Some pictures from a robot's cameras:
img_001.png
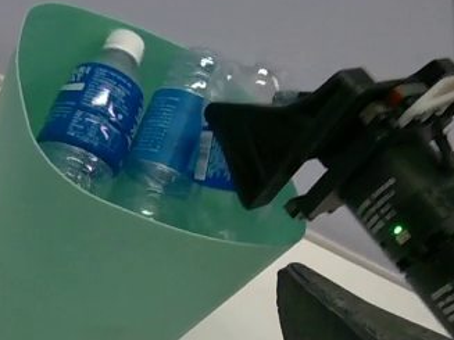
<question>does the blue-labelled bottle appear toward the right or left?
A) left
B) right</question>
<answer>A) left</answer>
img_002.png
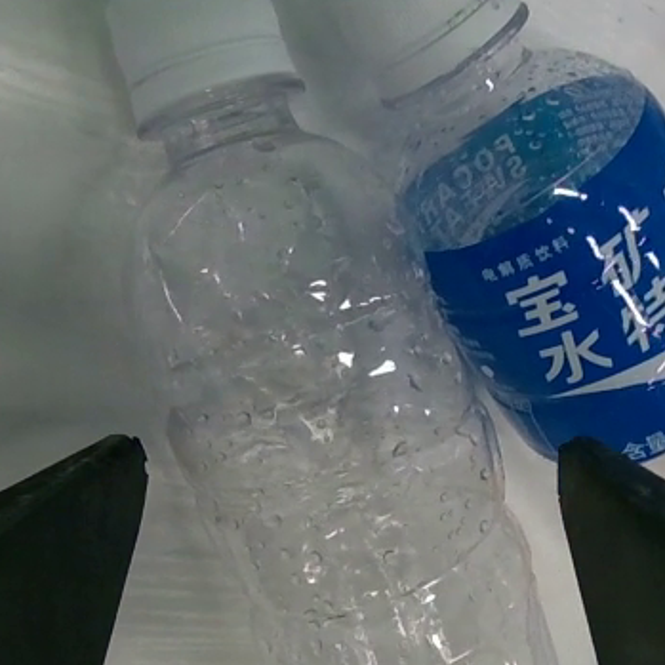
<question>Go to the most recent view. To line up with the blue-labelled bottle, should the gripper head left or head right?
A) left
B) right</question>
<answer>B) right</answer>
